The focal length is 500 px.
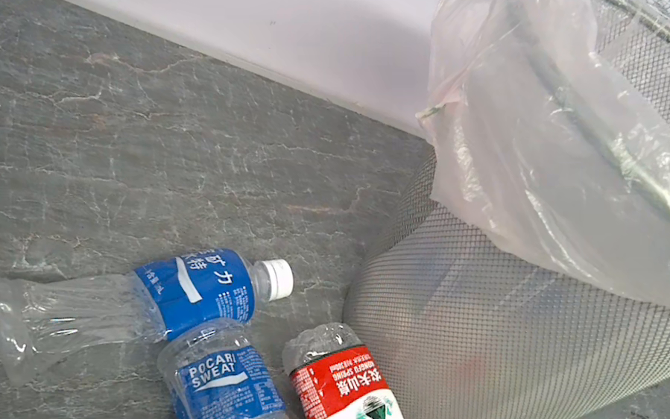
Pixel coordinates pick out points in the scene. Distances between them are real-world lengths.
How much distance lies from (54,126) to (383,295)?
32.3 cm

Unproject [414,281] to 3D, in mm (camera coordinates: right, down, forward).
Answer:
(59, 51, 361)

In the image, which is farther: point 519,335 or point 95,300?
point 95,300

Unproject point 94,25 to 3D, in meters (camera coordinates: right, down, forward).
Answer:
(-0.253, -0.175, 0.577)

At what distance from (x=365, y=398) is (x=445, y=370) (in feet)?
0.20

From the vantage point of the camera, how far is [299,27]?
658 millimetres

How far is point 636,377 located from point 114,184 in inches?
16.71

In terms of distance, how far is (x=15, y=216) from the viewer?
0.40 meters

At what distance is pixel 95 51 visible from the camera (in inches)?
21.71

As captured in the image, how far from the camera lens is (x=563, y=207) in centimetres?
22.4

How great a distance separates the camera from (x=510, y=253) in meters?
0.28

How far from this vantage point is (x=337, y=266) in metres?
0.50

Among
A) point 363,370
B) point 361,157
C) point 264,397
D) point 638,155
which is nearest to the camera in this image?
point 638,155

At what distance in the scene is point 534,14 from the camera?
248mm

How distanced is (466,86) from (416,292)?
0.15m

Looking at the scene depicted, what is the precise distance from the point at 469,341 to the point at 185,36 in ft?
1.68

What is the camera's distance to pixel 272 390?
0.33m

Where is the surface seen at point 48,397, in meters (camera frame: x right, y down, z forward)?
(-0.187, 0.117, 0.323)

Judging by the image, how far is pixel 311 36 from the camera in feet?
2.18

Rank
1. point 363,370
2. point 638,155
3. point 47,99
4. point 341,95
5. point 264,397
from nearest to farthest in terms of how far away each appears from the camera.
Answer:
point 638,155
point 264,397
point 363,370
point 47,99
point 341,95

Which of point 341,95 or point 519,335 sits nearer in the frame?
point 519,335

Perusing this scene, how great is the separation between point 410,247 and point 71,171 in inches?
11.60

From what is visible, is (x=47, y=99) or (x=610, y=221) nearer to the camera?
(x=610, y=221)
